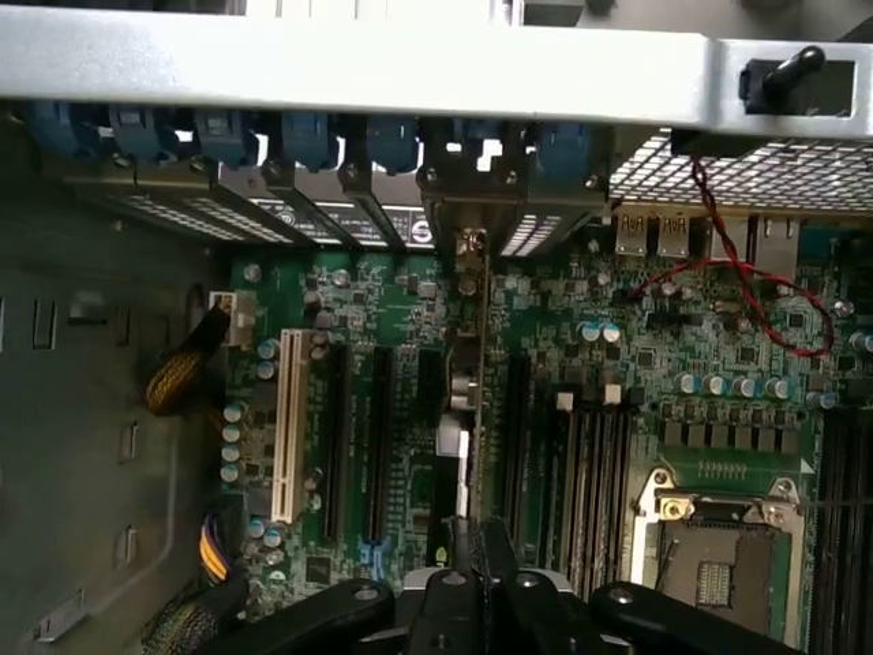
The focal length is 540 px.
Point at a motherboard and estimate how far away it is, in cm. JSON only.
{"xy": [649, 446], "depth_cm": 24.5}
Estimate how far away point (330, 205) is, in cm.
16.6
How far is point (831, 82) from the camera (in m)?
0.095
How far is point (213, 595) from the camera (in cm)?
19.0
